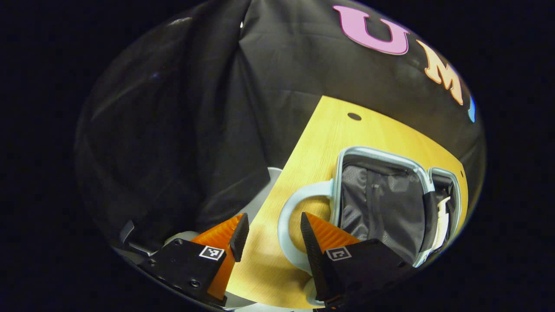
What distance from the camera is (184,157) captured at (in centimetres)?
44.4

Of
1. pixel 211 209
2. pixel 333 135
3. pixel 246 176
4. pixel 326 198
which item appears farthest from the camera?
pixel 246 176

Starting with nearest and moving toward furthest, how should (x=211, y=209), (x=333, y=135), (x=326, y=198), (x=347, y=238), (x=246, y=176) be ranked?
1. (x=347, y=238)
2. (x=326, y=198)
3. (x=333, y=135)
4. (x=211, y=209)
5. (x=246, y=176)

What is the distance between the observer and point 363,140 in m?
0.332

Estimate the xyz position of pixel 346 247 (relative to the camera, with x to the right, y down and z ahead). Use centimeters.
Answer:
(4.4, 6.3, 6.2)

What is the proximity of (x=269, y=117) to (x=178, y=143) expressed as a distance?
449 mm

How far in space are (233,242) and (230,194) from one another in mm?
686

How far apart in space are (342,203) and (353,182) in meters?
0.051

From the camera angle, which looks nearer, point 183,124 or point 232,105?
point 183,124

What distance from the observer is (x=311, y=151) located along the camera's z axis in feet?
0.971

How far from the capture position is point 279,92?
561 mm

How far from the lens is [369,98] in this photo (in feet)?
1.440

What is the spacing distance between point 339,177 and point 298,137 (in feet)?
1.949

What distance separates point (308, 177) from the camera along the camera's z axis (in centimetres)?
24.9

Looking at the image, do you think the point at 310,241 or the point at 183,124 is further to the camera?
the point at 183,124

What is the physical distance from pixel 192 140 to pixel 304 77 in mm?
543

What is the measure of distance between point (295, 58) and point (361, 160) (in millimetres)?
528

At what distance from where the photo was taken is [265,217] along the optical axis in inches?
7.51

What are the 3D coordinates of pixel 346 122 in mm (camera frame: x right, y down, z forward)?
(223, -130, 390)

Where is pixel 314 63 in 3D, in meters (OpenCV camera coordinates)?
(0.155, -0.446, 0.431)

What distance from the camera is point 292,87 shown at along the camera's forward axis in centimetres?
53.7

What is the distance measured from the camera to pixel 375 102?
0.434 m

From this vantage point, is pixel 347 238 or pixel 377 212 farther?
pixel 377 212
